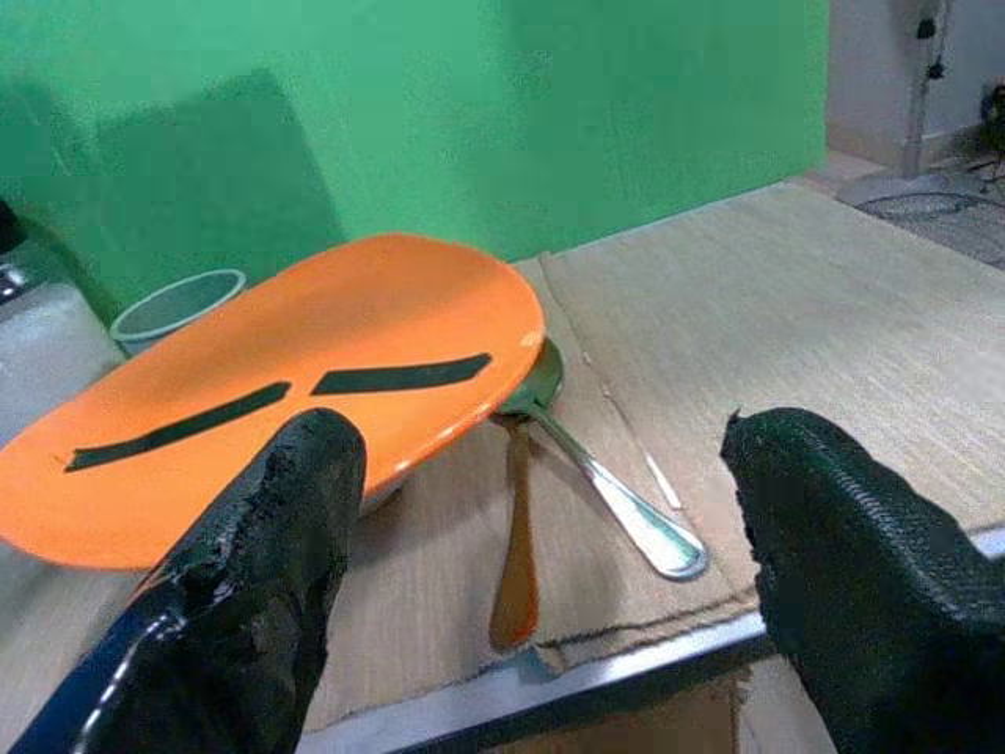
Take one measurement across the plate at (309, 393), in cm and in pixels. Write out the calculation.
Actual size ≈ 20.5 cm
Edges: (31, 552), (519, 275)
Size in the image = √((519 − 31)² + (552 − 275)²) = 561 px
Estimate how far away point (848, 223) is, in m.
0.425
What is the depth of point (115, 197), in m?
0.438
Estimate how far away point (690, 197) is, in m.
0.501
